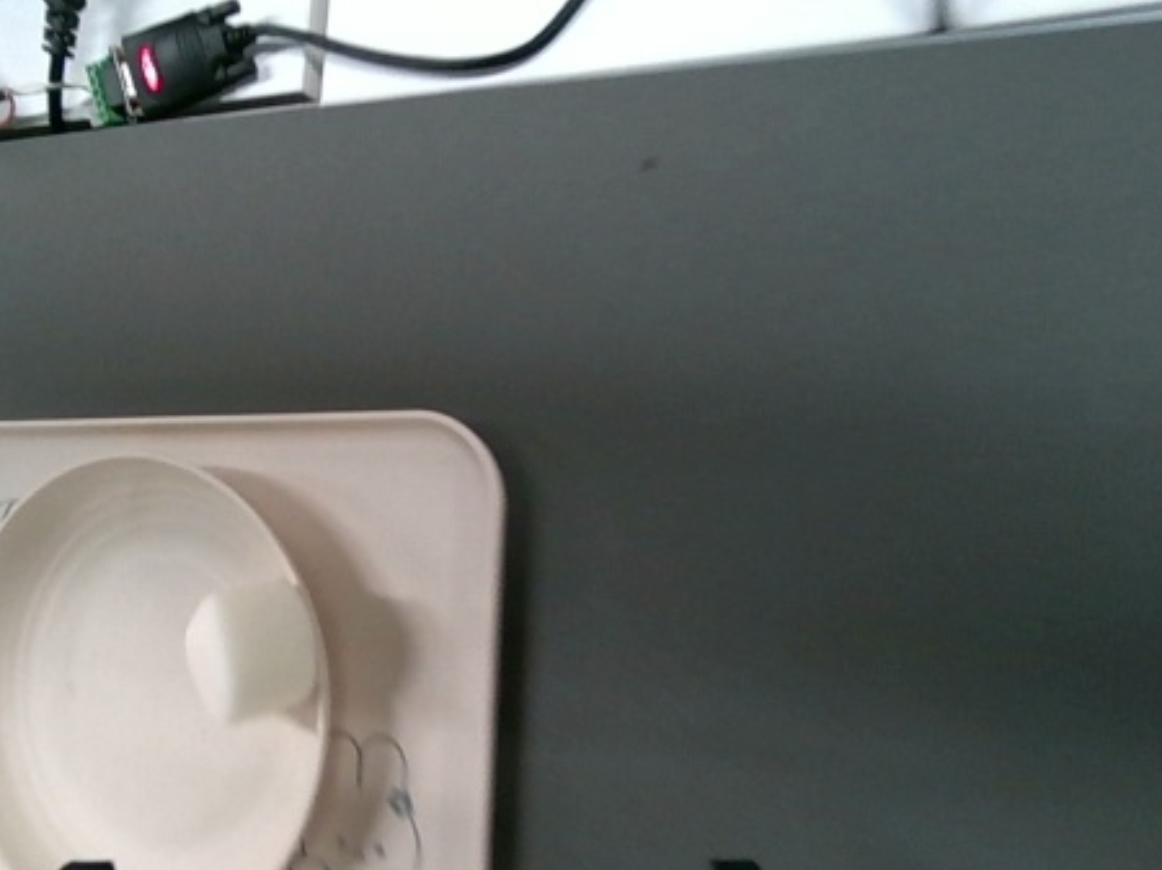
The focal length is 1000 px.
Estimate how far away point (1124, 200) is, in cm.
28.8
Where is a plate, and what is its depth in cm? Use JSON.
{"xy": [52, 680], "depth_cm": 45.7}
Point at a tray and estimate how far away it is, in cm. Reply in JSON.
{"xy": [432, 569], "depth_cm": 37.5}
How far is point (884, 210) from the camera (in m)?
0.32
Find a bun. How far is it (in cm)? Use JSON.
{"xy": [256, 649], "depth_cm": 37.5}
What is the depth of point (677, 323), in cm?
34.3
